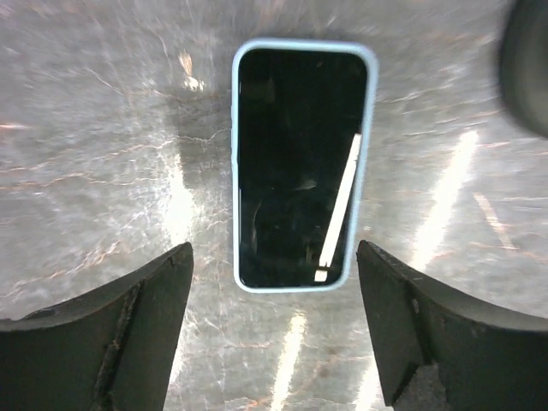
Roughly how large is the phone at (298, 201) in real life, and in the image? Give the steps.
Physical size ≈ 15.1 cm
Edge pixels: (295, 291), (306, 41)
Apparent size = √((306 - 295)² + (291 - 41)²) = 250 px
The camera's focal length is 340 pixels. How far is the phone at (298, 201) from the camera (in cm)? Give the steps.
Depth = focal length × physical size / apparent size = 340 × 15.1 / 250 = 20.5 cm
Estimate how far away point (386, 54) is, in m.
0.18
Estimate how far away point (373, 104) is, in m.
0.19
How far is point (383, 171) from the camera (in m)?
0.21
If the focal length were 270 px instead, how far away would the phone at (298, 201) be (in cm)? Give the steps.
Depth = focal length × physical size / apparent size = 270 × 15.1 / 250 = 16.3 cm
